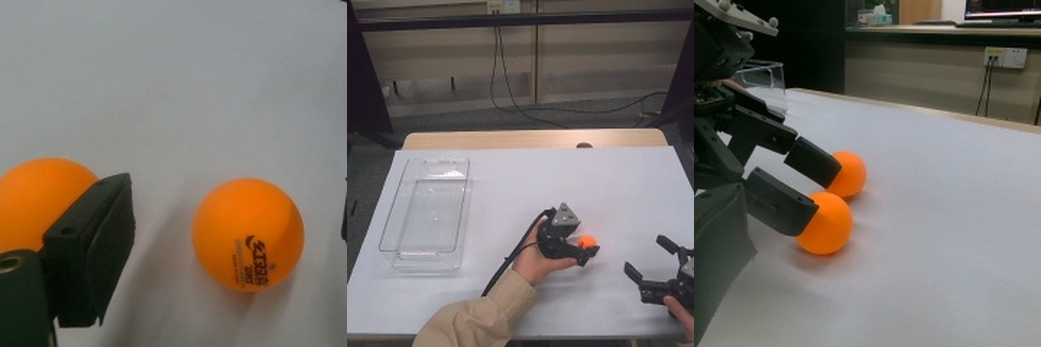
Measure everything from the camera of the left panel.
The camera sees the plain ball near (x=32, y=203) at a depth of 4in.
The camera is separated from the printed ball near (x=248, y=233) by 4in.
